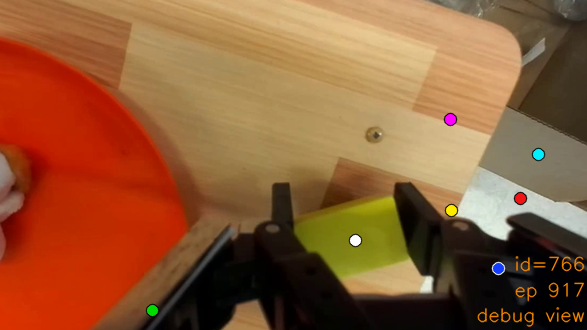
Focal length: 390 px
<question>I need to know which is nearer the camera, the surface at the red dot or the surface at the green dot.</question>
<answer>the surface at the green dot</answer>
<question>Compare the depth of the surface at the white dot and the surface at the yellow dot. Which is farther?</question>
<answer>the surface at the yellow dot</answer>
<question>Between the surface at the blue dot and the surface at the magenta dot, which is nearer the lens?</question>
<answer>the surface at the blue dot</answer>
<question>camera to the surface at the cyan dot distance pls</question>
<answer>around 474 millimetres</answer>
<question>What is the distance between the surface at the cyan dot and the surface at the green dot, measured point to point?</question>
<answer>around 504 millimetres</answer>
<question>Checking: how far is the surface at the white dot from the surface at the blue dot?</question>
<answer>around 75 millimetres</answer>
